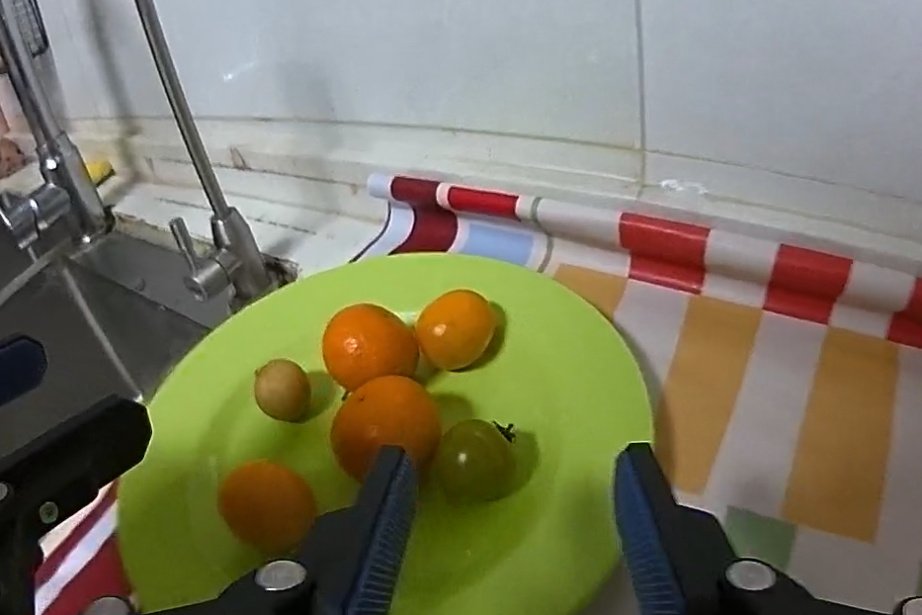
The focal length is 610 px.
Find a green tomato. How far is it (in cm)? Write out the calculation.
Position in the image: (474, 461)
Edge pixels: (460, 421), (487, 502)
Size in the image = √((487 − 460)² + (502 − 421)²) = 85 px
Physical size ≈ 3.0 cm
Distance from the camera = focal length × physical size / size in the image = 610 × 3.0 / 85 = 21.5 cm
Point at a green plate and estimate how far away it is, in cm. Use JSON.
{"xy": [491, 576], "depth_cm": 18.2}
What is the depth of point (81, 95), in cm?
53.4
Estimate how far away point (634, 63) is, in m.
0.258
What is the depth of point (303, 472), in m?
0.230
